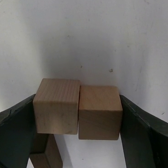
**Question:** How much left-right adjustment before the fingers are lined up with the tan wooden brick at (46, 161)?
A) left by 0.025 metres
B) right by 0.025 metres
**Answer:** A

